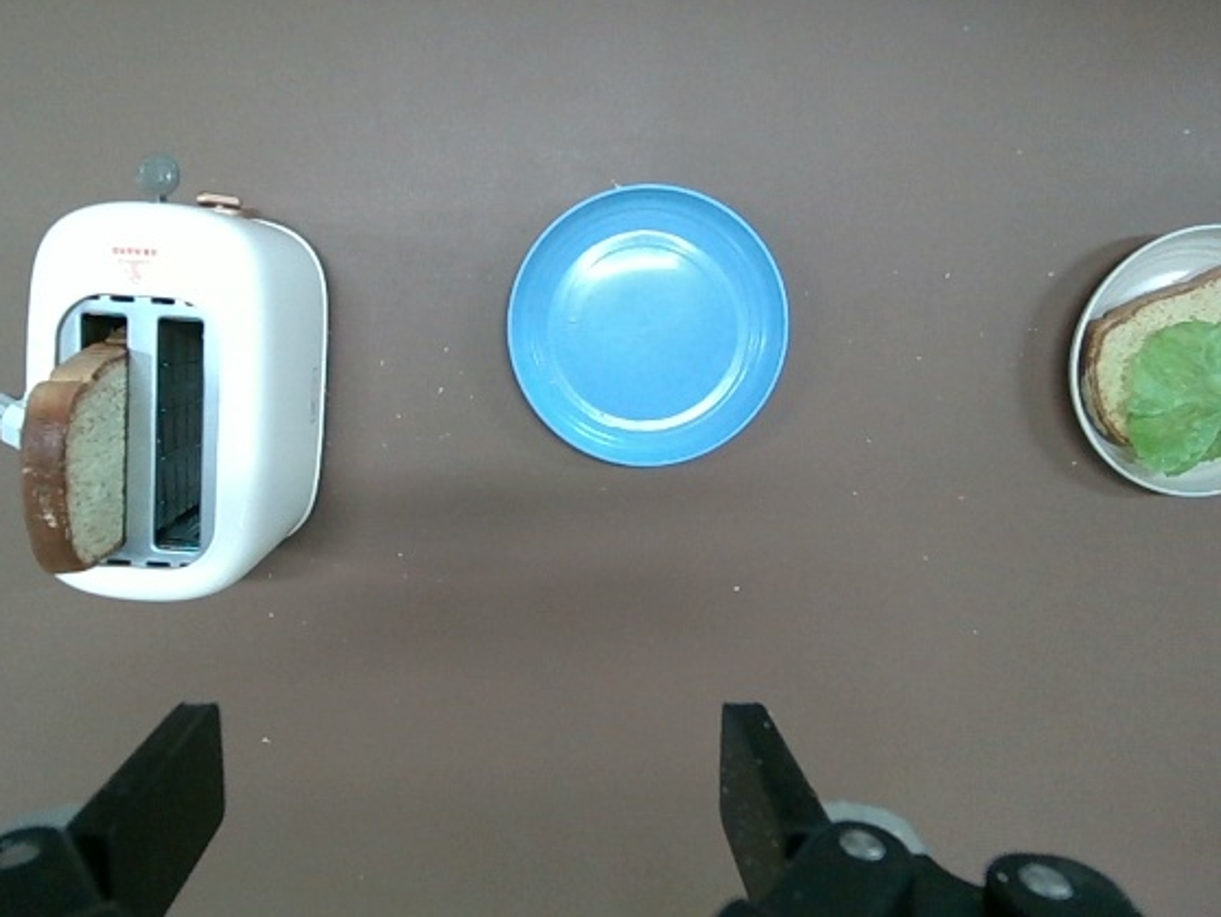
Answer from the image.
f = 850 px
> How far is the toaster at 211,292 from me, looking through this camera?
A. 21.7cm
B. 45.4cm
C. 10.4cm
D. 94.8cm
B.
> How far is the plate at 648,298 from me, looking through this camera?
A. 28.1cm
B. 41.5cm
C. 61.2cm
C.
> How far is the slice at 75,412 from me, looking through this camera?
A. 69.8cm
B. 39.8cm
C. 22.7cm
B.
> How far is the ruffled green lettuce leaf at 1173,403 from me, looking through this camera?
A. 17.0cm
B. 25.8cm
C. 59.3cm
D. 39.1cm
C.
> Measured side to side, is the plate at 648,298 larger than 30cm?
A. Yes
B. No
B.
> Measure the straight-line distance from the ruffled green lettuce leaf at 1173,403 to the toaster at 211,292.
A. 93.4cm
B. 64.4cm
B.
